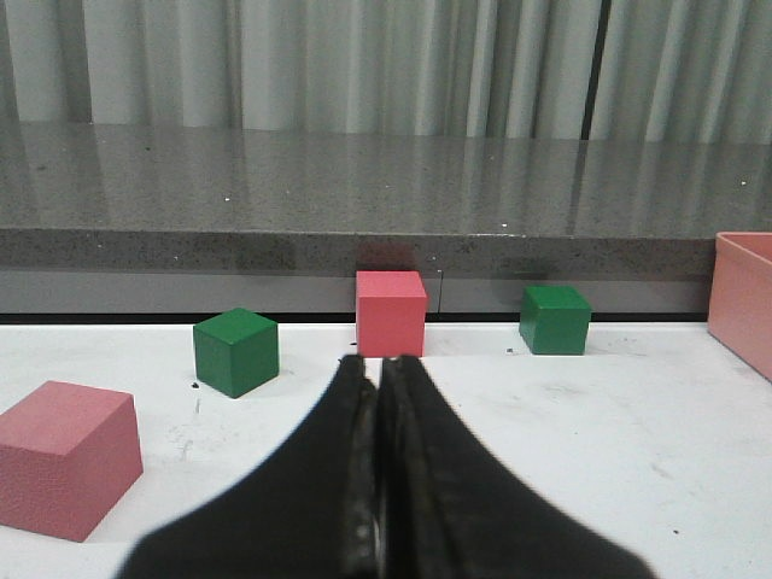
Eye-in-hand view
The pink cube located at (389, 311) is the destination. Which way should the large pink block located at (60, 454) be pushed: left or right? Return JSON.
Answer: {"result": "right"}
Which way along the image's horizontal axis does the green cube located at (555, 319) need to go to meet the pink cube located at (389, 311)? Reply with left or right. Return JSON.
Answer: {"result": "left"}
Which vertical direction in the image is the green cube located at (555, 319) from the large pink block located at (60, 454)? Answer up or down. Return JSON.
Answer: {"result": "up"}
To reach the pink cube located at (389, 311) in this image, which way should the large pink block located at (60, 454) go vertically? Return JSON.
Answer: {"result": "up"}
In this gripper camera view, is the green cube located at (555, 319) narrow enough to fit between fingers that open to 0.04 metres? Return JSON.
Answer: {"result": false}
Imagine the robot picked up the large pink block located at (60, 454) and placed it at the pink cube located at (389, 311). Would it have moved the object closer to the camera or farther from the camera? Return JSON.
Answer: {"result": "farther"}
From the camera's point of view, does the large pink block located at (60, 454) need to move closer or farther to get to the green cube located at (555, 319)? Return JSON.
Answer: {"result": "farther"}
